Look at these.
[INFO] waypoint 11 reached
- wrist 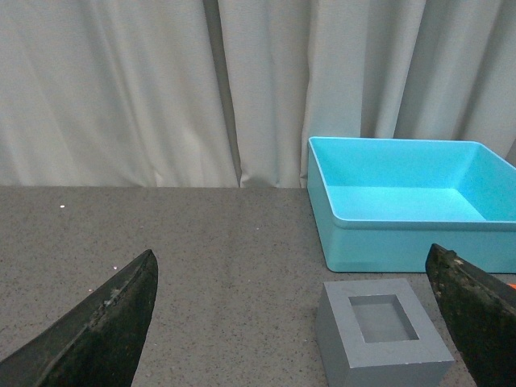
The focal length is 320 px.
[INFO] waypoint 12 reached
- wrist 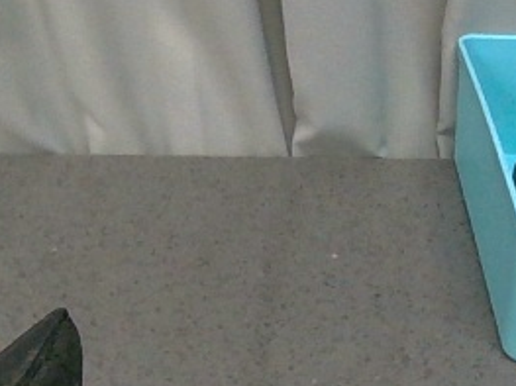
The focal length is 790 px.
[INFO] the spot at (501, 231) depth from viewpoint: 0.44 m
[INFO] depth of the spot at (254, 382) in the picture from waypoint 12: 0.44 m
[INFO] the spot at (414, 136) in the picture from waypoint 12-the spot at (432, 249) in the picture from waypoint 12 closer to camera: the spot at (432, 249) in the picture from waypoint 12
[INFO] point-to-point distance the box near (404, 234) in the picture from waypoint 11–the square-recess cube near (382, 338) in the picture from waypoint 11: 0.15 m
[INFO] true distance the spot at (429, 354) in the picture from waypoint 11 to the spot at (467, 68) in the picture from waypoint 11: 0.50 m
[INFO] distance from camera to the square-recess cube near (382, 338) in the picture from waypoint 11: 0.30 m
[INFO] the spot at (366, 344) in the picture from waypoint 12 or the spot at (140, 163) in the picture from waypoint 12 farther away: the spot at (140, 163) in the picture from waypoint 12
